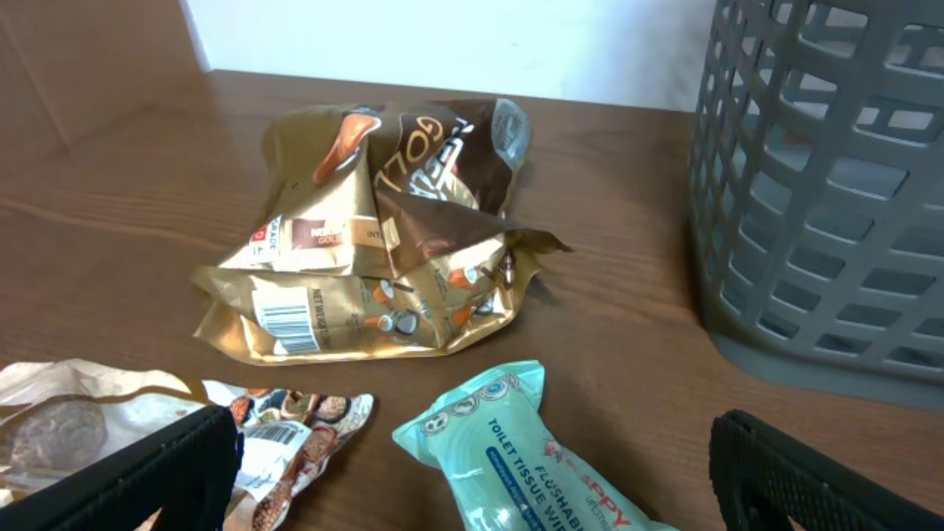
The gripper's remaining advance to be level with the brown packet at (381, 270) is 6.4 inches.
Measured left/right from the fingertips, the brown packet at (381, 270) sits 2.0 inches left.
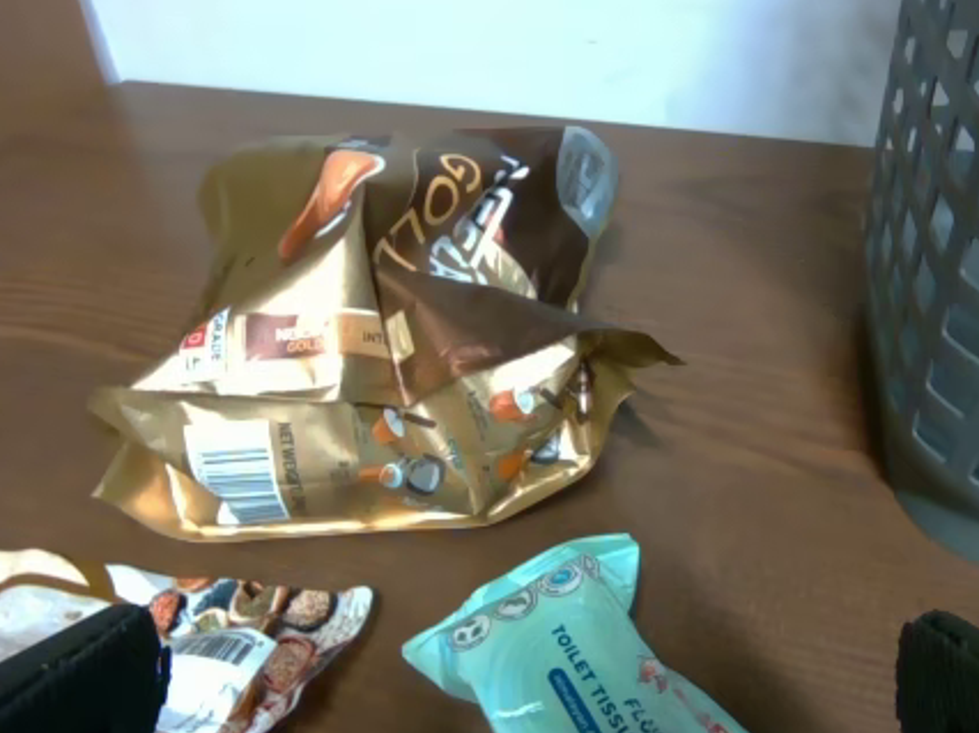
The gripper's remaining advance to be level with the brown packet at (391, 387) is 6.5 inches.
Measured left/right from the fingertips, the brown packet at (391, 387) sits 1.9 inches left.
